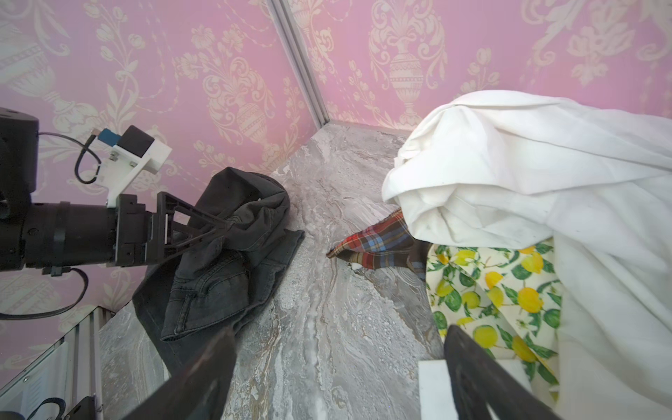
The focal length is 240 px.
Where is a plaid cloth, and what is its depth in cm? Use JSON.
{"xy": [381, 247], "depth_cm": 34.6}
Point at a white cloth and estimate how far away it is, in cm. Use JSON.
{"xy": [516, 168], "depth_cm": 20.2}
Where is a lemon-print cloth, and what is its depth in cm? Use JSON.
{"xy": [493, 289], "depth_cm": 25.0}
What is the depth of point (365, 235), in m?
0.357
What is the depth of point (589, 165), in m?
0.191
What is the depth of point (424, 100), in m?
0.511
